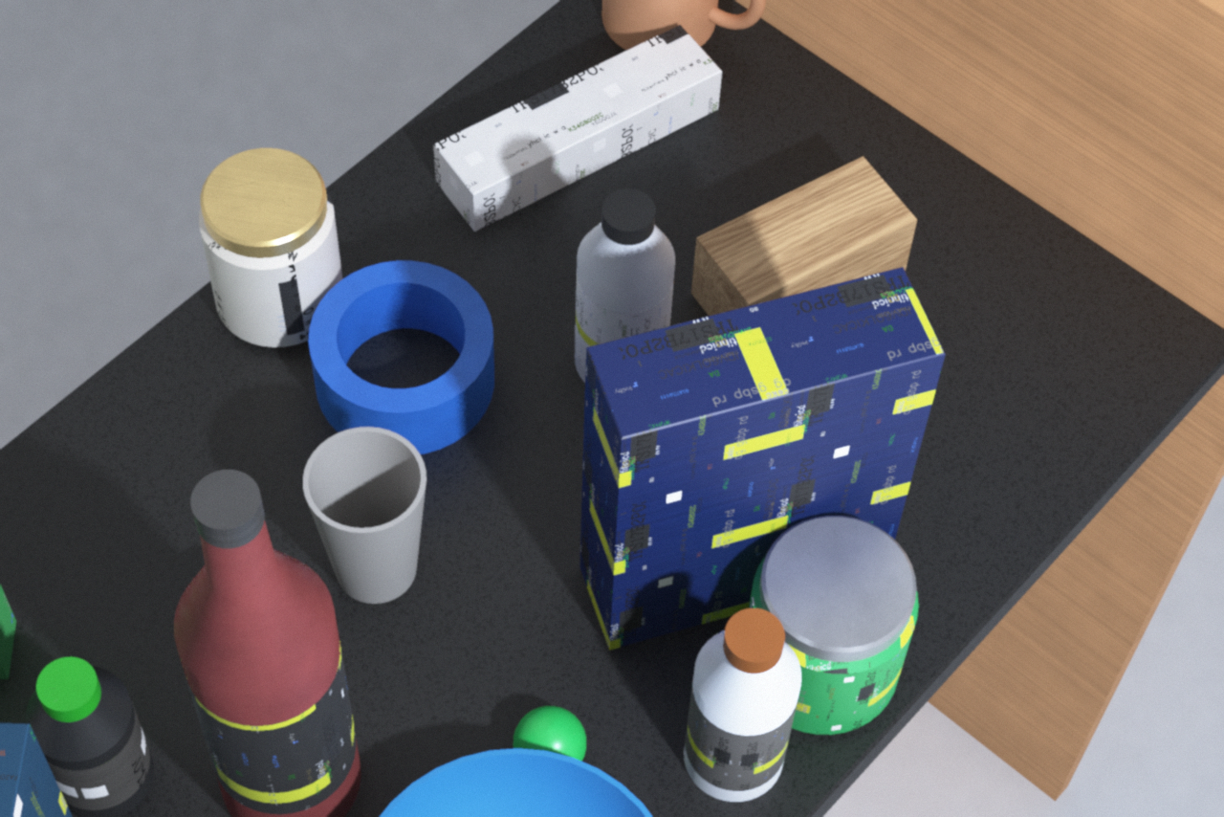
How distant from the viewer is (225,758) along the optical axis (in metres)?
1.125

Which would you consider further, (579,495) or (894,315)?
(579,495)

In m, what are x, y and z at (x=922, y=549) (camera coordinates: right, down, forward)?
(0.181, 0.082, 1.310)

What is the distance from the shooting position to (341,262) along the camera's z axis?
4.625ft

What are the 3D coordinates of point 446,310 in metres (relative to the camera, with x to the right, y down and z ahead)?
(-0.100, -0.059, 1.352)

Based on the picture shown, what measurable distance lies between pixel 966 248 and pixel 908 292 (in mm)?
313

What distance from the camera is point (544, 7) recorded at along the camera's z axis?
2.624 meters

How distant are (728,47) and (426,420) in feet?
1.231

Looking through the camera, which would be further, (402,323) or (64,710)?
(402,323)

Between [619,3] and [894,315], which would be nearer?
[894,315]

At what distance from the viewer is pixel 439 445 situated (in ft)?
4.377

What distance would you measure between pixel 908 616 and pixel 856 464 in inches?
3.31

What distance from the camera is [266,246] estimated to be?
1.286 m

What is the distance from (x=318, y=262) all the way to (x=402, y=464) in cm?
15.3

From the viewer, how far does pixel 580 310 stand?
1.311m

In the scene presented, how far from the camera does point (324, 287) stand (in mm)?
1344

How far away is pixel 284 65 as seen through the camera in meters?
2.566
